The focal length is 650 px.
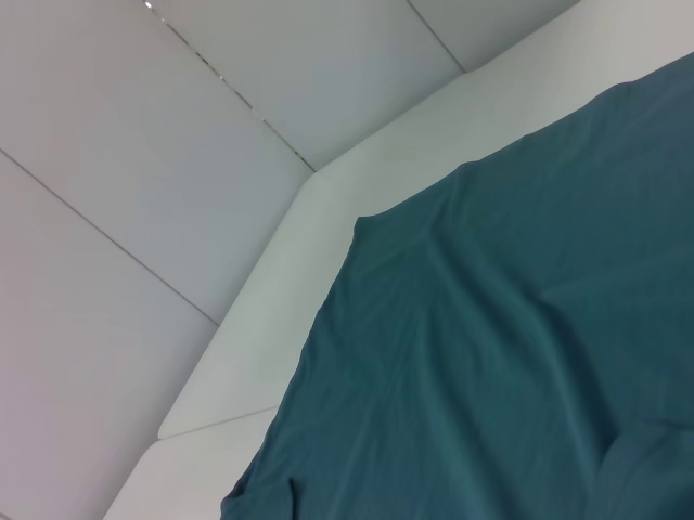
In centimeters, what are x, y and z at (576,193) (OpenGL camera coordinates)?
(18.9, 5.9, -55.9)

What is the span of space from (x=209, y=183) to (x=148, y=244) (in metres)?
0.169

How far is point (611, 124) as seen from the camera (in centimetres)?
59.4

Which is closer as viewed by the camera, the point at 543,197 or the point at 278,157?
the point at 543,197

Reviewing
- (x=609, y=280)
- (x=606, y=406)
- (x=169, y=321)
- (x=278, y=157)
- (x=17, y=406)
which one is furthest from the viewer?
(x=278, y=157)

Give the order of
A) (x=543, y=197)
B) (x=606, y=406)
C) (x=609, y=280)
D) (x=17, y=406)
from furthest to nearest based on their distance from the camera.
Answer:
1. (x=17, y=406)
2. (x=543, y=197)
3. (x=609, y=280)
4. (x=606, y=406)

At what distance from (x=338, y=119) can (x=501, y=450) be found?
2.908ft

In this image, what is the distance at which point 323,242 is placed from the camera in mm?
995

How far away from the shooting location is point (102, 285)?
1.001 m

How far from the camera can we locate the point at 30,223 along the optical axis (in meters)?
0.952

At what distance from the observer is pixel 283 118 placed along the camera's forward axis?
124.6 cm

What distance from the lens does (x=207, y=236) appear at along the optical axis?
1.143 metres

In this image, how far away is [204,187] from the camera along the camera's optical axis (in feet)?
3.799

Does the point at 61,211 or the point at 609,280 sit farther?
the point at 61,211

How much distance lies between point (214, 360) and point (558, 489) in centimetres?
70.7

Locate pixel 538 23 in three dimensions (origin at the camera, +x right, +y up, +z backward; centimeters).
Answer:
(26.6, 34.4, -94.9)

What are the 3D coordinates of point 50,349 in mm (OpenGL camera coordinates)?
(-423, -121, -929)

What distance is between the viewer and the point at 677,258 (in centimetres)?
42.0

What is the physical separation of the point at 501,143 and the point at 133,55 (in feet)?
2.240

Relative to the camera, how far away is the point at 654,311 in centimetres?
40.4

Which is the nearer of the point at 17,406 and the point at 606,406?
the point at 606,406

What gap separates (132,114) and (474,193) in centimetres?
65.2

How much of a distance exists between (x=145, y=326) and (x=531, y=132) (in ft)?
2.141
